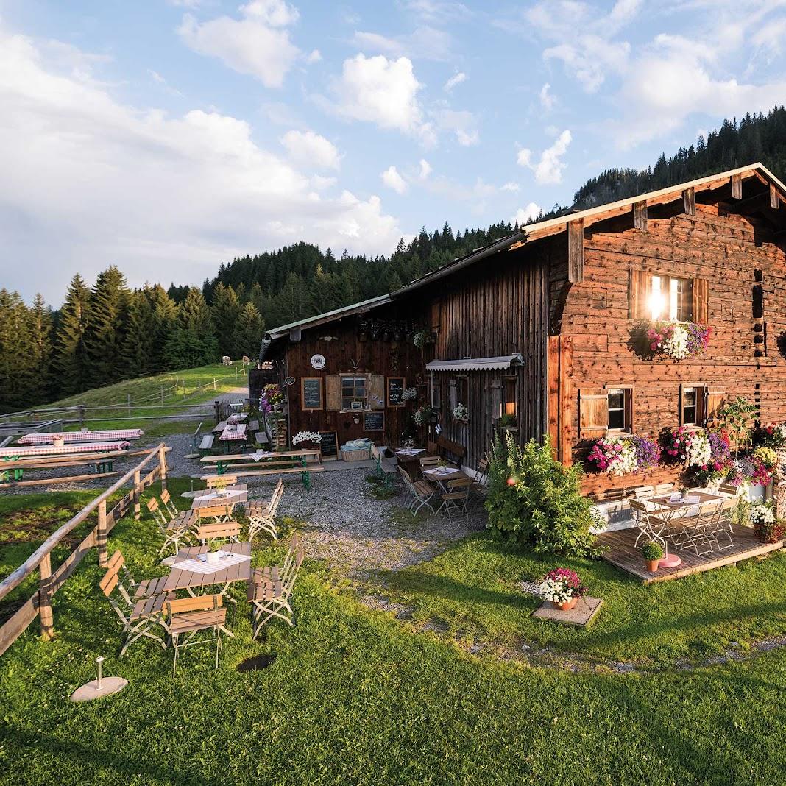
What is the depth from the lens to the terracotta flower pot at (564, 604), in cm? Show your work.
Edge pixels: (553, 606), (579, 599)
True size across the view: about 36.4 cm
Size in the image = sqrt((579 - 553)^2 + (606 - 599)^2) = 27 px
Focal length: about 460 px
Distance = focal length * true size / size in the image = 460 * 36.4 / 27 = 620.1 cm
